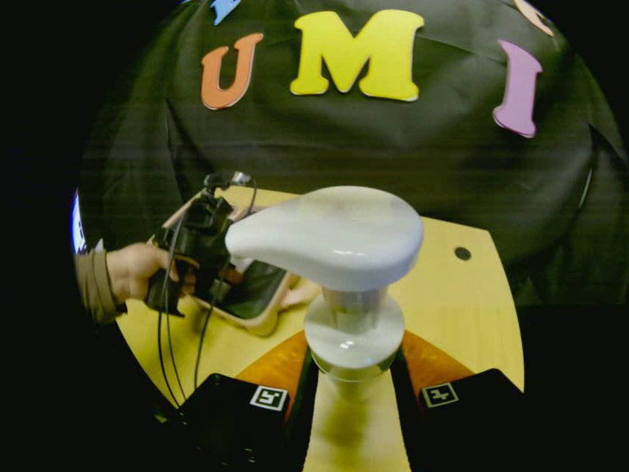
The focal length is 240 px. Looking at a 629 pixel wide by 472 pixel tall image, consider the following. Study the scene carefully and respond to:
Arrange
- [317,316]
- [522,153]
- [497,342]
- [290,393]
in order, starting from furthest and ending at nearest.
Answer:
[522,153] → [497,342] → [317,316] → [290,393]

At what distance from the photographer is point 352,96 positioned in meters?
0.557

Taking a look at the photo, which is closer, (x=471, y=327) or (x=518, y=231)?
(x=471, y=327)

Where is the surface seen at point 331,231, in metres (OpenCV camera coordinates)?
(0.005, -0.002, 0.072)

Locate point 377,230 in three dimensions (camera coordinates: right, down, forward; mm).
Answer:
(19, -2, 71)

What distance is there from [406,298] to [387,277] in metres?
0.439

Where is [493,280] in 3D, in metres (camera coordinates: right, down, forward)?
(0.430, 0.119, 0.464)

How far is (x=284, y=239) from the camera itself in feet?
0.242

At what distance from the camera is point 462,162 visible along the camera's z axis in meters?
0.569

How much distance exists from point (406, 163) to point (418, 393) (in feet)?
2.241

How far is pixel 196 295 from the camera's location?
1.232 ft

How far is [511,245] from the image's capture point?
26.22 inches

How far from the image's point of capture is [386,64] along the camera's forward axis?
1.542ft

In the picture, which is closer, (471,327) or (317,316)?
(317,316)

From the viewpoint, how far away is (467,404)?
0.170ft

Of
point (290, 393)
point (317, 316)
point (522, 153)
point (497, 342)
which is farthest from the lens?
point (522, 153)

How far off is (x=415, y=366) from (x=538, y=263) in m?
1.022

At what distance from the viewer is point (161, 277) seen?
0.285 meters

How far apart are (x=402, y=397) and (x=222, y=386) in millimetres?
75

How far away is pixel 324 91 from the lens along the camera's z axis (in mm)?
565

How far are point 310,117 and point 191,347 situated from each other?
704 mm

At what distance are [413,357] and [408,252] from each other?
0.243 ft

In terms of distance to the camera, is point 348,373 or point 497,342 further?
point 497,342
